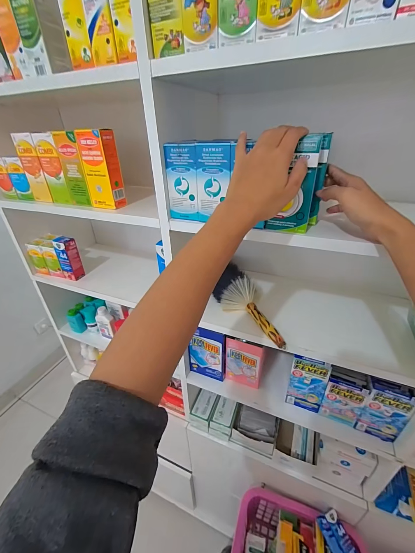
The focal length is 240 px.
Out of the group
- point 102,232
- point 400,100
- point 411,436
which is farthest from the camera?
point 102,232

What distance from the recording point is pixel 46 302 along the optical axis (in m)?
0.782

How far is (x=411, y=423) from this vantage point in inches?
18.15

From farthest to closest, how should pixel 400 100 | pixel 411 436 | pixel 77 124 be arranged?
pixel 77 124
pixel 411 436
pixel 400 100

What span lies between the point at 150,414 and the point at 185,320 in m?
0.078

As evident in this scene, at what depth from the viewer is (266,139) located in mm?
290

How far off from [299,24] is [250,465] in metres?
0.994

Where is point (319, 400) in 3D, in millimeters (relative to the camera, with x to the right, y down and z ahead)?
(250, 277, 543)

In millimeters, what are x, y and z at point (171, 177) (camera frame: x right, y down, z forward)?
(-59, -164, 406)

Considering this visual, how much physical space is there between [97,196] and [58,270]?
31.0cm

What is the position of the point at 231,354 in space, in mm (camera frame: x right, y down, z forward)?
(59, 190, 597)

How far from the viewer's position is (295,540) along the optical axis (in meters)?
0.611

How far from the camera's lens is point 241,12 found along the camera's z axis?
0.275 metres

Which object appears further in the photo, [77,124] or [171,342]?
[77,124]

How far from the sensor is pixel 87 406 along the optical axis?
6.66 inches

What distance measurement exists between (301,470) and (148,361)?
690 mm

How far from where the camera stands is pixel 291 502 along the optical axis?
0.685m

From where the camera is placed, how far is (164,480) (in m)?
1.076

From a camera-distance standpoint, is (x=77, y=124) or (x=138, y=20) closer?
(x=138, y=20)

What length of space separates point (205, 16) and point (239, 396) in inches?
27.91

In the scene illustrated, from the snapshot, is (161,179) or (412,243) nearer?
(412,243)

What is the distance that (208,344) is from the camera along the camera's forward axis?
1.978 ft

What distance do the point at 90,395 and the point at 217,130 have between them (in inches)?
23.10
